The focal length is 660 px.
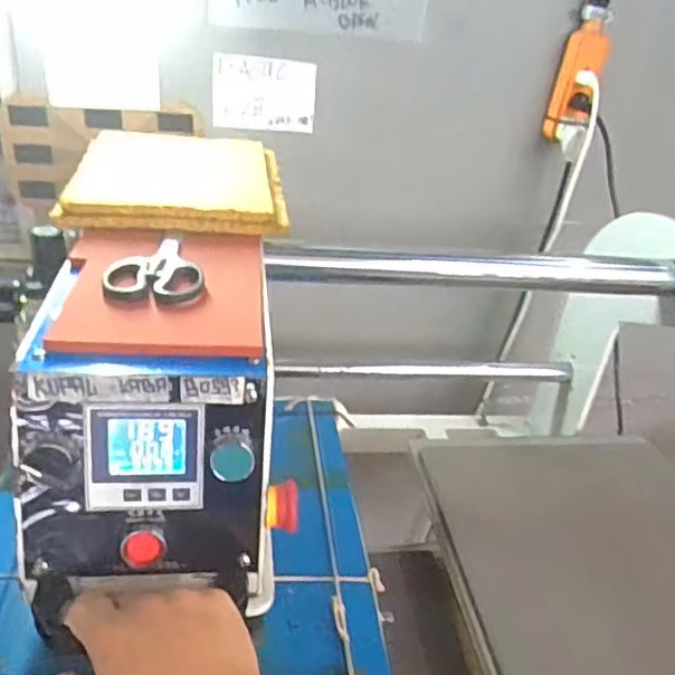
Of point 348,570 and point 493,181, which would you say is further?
point 493,181

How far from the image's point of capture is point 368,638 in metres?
0.62

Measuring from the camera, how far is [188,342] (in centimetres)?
43.2

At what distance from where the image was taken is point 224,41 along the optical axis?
966 mm

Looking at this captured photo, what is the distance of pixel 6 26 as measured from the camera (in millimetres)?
925

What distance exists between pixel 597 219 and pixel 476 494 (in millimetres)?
479

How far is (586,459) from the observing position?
0.97m

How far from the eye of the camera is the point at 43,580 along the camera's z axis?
0.42 meters

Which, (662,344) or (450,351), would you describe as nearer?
(450,351)

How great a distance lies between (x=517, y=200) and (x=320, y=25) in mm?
441

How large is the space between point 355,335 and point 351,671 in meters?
0.88

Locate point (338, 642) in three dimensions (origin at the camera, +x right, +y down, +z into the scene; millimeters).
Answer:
(1, 283, 608)

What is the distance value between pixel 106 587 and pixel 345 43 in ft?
2.84

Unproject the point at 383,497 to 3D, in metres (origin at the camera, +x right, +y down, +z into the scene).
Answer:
(0.119, 0.409, 1.669)

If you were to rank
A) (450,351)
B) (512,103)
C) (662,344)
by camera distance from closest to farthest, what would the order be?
(512,103) < (450,351) < (662,344)

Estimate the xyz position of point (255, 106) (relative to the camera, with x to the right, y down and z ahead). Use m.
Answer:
(-0.127, -0.357, 1.023)

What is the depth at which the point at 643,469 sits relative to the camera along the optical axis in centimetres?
91.4

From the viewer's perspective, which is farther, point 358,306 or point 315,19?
point 358,306

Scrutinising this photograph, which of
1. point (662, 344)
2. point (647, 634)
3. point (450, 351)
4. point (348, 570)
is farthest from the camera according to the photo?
point (662, 344)

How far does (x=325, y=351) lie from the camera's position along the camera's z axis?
1.44 m

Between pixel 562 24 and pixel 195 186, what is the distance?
2.296 ft

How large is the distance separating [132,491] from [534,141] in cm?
93.3

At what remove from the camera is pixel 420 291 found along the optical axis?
131.3 cm
